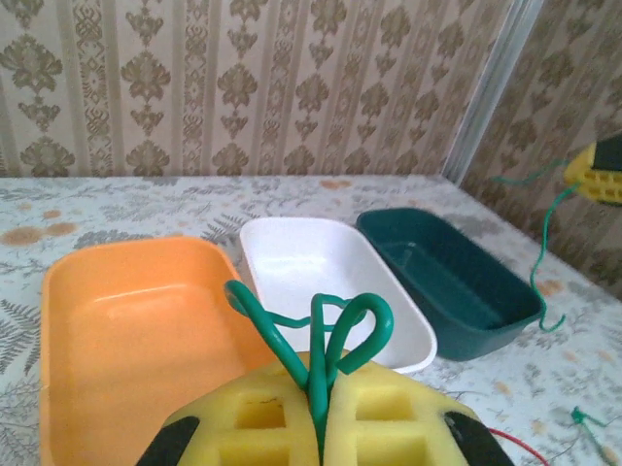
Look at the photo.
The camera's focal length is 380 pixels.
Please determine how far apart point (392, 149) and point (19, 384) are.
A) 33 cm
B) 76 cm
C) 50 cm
B
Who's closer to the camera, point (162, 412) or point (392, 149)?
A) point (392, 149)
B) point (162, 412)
B
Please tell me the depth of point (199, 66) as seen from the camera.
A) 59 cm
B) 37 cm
A
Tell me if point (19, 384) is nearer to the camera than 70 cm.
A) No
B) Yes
B
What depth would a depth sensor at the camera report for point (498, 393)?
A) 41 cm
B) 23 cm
A
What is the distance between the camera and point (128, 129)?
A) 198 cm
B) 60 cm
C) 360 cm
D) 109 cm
B
